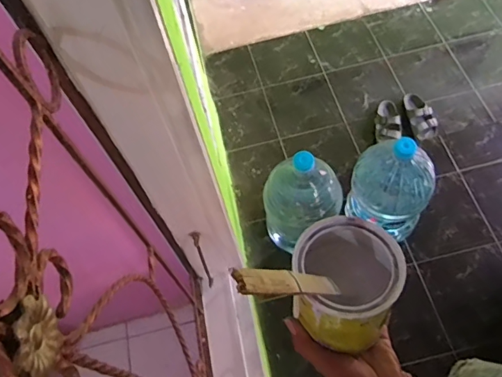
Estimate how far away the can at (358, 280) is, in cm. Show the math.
Edges: (349, 216), (349, 353)
Actual span ≈ 14.3 cm
Span in pixels = 353 - 216 = 137 px
Focal length ≈ 450 px
Distance = focal length * actual span / span in pixels = 450 * 14.3 / 137 = 47.0 cm
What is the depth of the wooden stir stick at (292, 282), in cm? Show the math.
Edges: (235, 280), (337, 286)
Actual span ≈ 8.7 cm
Span in pixels = sqrt((337 - 235)^2 + (286 - 280)^2) = 102 px
Distance = focal length * actual span / span in pixels = 450 * 8.7 / 102 = 38.4 cm
